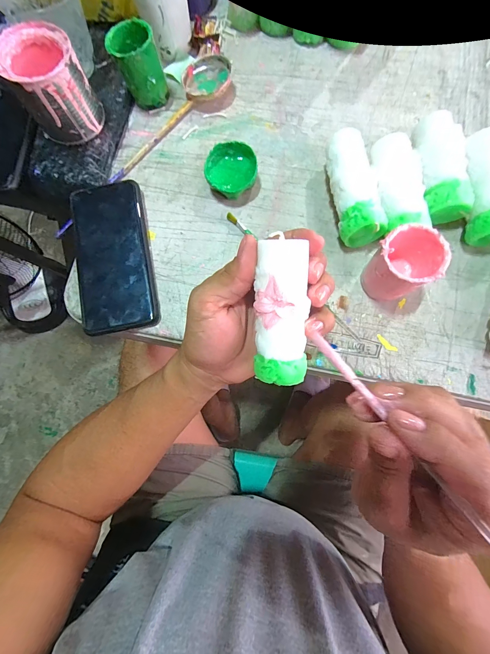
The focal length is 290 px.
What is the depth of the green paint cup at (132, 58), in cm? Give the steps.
Edge pixels: (125, 19), (150, 110)
Actual size parallel to the image plane ~ 10.5 cm
Apparent size = sqrt((150 - 125)**2 + (110 - 19)**2) = 94 px
Distance from the camera = focal length * actual size / apparent size = 290 * 10.5 / 94 = 32.4 cm
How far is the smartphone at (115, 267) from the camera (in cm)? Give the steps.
Edge pixels: (102, 185), (123, 331)
Actual size parallel to the image plane ~ 15.4 cm
Apparent size = sqrt((123 - 102)**2 + (331 - 185)**2) = 148 px
Distance from the camera = focal length * actual size / apparent size = 290 * 15.4 / 148 = 30.2 cm
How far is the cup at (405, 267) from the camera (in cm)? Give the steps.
Edge pixels: (361, 286), (447, 241)
Actual size parallel to the image plane ~ 8.6 cm
Apparent size = sqrt((447 - 361)**2 + (286 - 241)**2) = 97 px
Distance from the camera = focal length * actual size / apparent size = 290 * 8.6 / 97 = 25.7 cm
